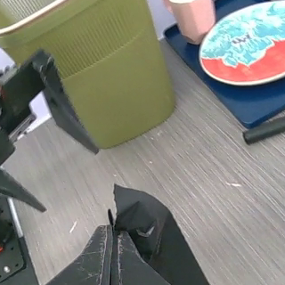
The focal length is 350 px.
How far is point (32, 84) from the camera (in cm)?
36.2
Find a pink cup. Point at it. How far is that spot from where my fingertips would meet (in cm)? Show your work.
Where the fingertips would meet: at (111, 236), depth: about 14.9 cm
Pink cup: at (189, 6), depth: about 66.8 cm
Ahead = object depth - fingertip depth = 66.8 - 14.9 = 51.9 cm
Right of the fingertips: about 14.2 cm
Down from the fingertips: about -38.1 cm
Straight-line distance = sqrt(ahead^2 + right^2 + down^2) = sqrt(51.9^2 + 14.2^2 + (-38.1)^2) = 65.9 cm
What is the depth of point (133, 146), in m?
0.687
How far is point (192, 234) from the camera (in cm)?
55.0
